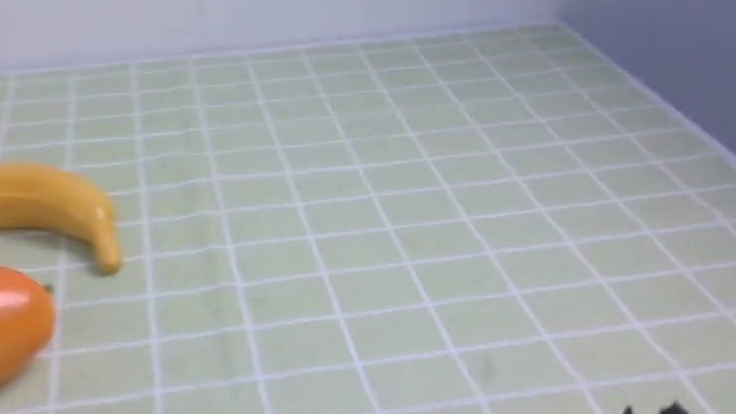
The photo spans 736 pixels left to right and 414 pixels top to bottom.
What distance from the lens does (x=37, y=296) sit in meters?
0.405

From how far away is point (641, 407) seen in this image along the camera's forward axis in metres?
0.404

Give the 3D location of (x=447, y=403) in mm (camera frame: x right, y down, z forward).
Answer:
(36, 89, 404)

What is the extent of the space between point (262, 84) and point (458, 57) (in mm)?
160

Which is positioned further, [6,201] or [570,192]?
[570,192]

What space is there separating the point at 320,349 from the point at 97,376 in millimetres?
109

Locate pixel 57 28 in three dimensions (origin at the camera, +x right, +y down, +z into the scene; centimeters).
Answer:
(-24.8, -14.3, 71.3)

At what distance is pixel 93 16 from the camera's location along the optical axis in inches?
28.14

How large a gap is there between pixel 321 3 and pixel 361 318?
370mm

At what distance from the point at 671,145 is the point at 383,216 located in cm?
20.6

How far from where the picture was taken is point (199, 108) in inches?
26.31

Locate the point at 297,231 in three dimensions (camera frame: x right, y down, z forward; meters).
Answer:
(-0.041, 0.014, 0.526)

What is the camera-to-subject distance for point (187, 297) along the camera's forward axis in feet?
1.547

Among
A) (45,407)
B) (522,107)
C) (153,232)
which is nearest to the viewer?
(45,407)

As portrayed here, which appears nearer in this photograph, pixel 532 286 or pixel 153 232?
pixel 532 286

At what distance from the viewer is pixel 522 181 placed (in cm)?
57.4

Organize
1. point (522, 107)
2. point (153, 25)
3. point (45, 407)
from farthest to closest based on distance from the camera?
1. point (153, 25)
2. point (522, 107)
3. point (45, 407)

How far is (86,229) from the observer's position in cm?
50.4

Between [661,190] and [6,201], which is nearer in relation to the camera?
[6,201]

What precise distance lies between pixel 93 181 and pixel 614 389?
13.71 inches

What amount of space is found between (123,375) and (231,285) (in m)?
0.086

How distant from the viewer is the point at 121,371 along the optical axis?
420mm

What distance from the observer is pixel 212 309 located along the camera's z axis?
0.463 metres
